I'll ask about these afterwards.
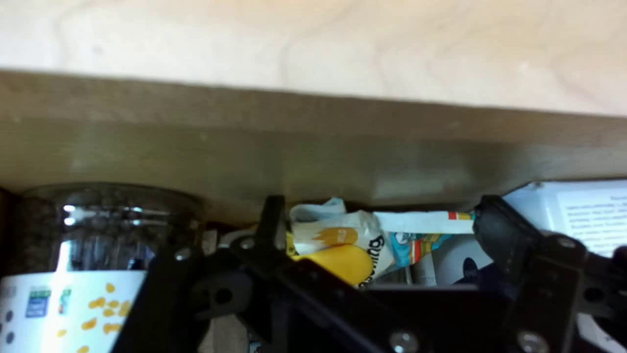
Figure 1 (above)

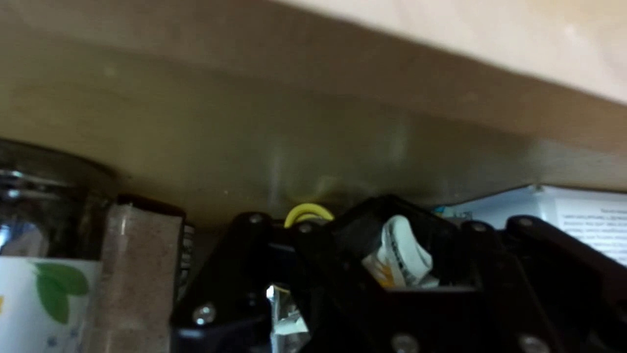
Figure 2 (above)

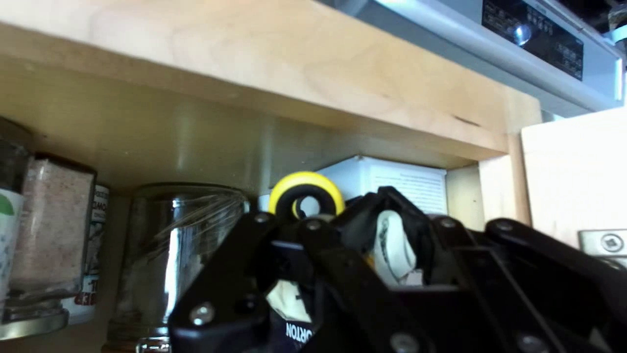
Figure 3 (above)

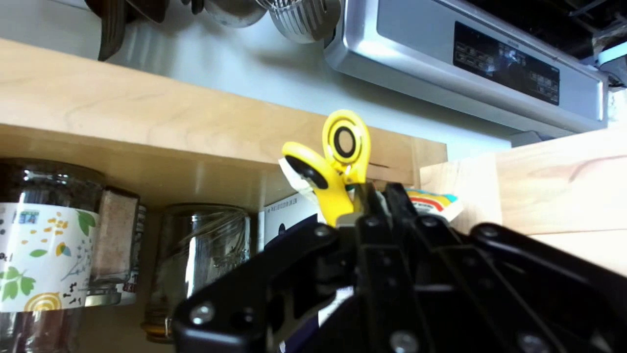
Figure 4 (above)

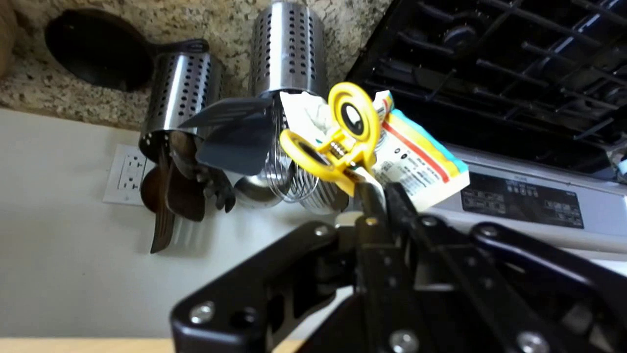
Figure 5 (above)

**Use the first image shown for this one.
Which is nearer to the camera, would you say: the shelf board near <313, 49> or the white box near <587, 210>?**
shelf board

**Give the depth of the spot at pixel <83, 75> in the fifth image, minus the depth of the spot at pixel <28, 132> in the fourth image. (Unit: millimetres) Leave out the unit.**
452

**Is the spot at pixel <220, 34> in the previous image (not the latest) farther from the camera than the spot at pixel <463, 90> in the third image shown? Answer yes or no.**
Yes

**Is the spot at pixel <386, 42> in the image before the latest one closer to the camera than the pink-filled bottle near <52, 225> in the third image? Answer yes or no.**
No

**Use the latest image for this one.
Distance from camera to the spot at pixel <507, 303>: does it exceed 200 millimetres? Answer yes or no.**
No

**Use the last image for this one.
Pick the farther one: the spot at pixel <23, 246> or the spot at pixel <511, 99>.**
spot at pixel <511, 99>

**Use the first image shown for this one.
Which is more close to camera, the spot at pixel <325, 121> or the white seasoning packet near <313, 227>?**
spot at pixel <325, 121>

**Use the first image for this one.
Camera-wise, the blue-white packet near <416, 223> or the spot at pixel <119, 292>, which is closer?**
spot at pixel <119, 292>

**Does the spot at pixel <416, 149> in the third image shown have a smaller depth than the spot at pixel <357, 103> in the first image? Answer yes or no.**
No

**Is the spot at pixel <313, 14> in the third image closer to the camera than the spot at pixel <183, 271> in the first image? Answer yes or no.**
No

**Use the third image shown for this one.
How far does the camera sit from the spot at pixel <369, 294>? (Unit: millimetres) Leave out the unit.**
84

